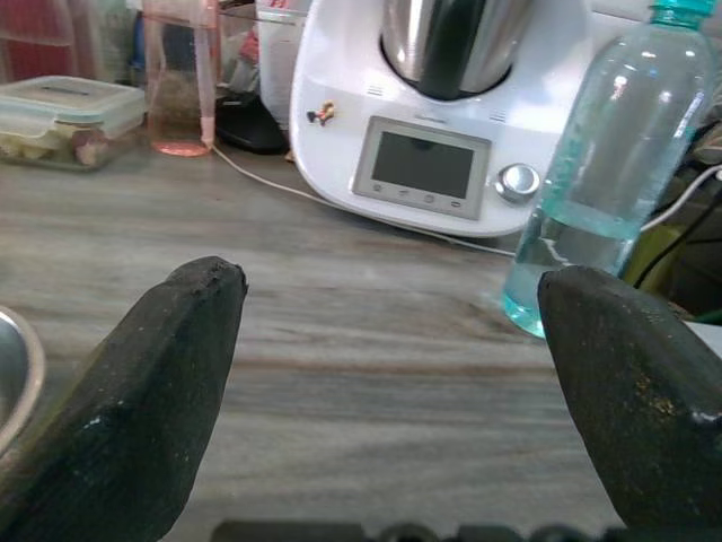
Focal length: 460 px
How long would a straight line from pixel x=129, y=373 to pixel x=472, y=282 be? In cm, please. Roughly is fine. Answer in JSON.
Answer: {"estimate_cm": 33}
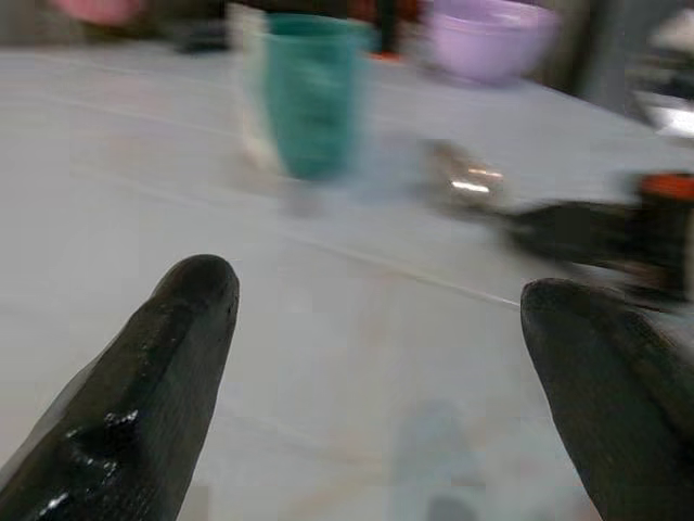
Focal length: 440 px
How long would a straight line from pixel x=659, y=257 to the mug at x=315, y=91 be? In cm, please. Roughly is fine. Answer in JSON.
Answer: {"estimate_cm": 19}
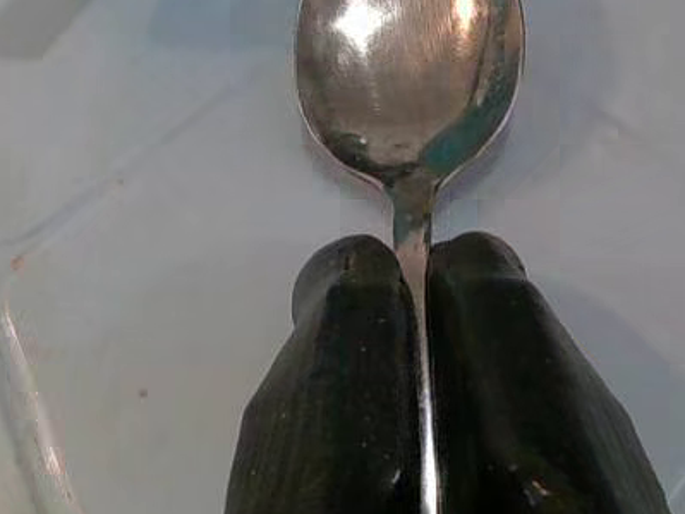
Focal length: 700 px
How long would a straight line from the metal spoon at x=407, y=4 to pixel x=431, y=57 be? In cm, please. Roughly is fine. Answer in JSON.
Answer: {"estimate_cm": 1}
